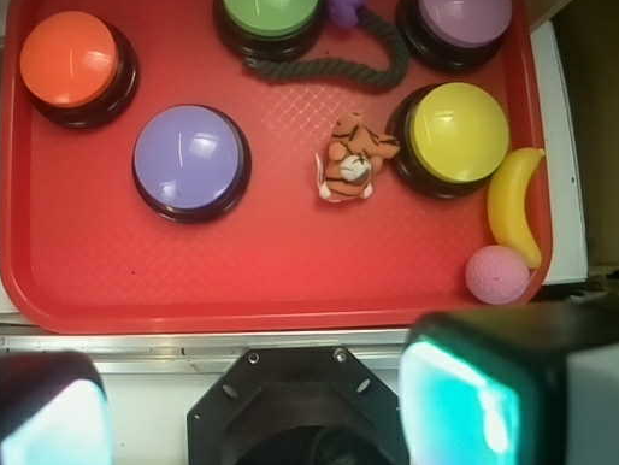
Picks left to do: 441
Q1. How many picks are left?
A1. 441 picks

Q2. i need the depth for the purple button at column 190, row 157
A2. 254 mm

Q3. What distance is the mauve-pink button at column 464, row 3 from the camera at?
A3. 293 mm

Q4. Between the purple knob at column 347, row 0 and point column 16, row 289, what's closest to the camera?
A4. point column 16, row 289

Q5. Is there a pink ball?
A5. Yes, there is a pink ball in the tray's corner.

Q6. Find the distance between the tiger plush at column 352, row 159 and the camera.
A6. 268 mm

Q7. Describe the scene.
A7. A red tray holds five round buttons with black bases, in orange, lavender, green, mauve and yellow. A small tiger toy, a yellow banana, a pink ball and a dark rope with a purple end are also on it. Blurry gripper parts show along the bottom of the view.

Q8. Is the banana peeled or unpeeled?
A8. Unpeeled

